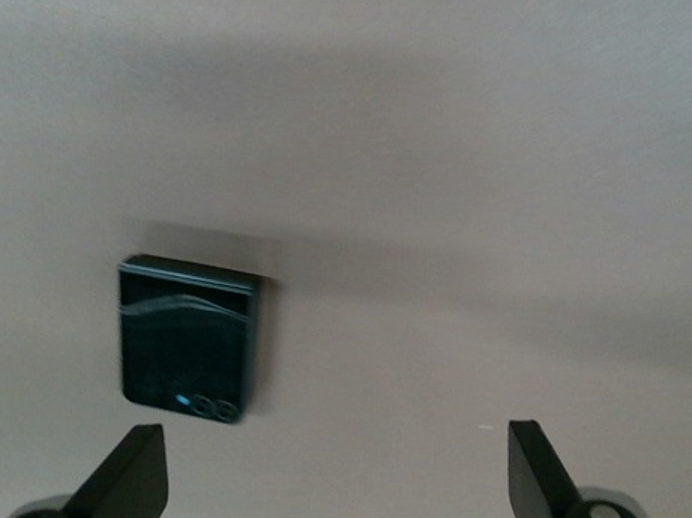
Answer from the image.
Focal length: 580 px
**Question:** What's the minimum gripper opening that fits around the phone?
**Answer:** 7.2 cm.

